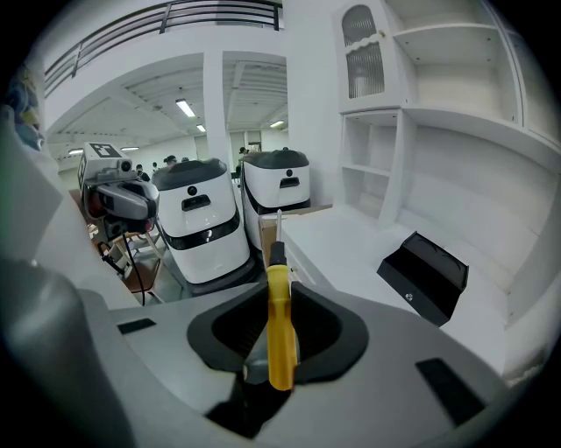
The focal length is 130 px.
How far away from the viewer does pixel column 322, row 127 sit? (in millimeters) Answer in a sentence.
The z-distance from the camera to pixel column 322, row 127 is 940 mm.
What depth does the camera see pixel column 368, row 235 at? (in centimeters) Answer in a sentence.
The camera sees pixel column 368, row 235 at a depth of 48.7 cm.
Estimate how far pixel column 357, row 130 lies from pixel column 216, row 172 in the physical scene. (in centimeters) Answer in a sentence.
A straight line from pixel column 216, row 172 to pixel column 357, row 130 would be 80.7 cm long.
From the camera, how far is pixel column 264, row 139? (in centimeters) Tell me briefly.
The depth of pixel column 264, row 139 is 391.9 cm.
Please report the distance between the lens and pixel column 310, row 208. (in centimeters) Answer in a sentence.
The z-distance from the camera to pixel column 310, row 208 is 87.2 cm.
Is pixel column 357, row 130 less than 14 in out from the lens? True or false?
false
